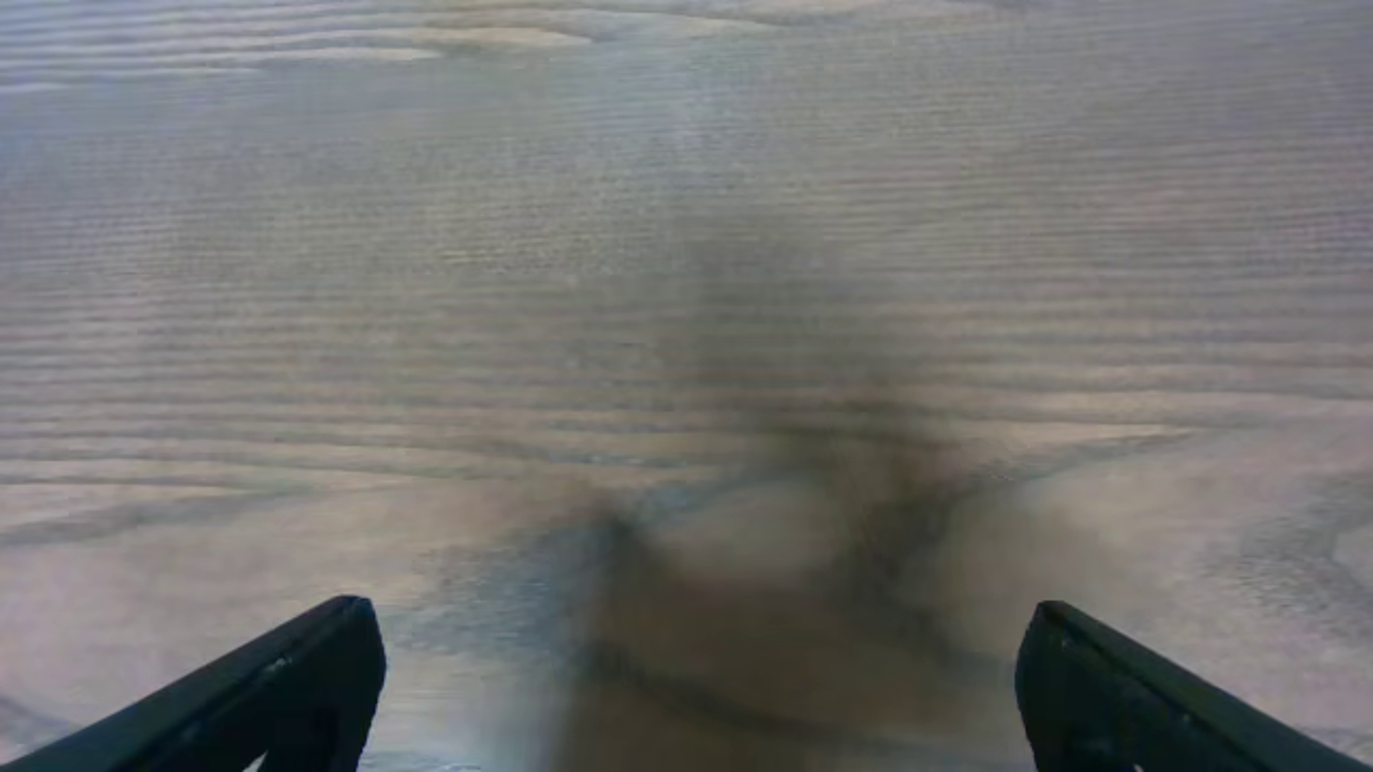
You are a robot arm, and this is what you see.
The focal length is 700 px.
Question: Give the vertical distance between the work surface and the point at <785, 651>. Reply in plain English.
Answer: Measured up from the work surface, the point at <785, 651> is at 0 mm.

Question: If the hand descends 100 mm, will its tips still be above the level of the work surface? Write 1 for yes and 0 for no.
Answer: 0

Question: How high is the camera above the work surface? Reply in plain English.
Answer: The camera is 183 mm above the work surface.

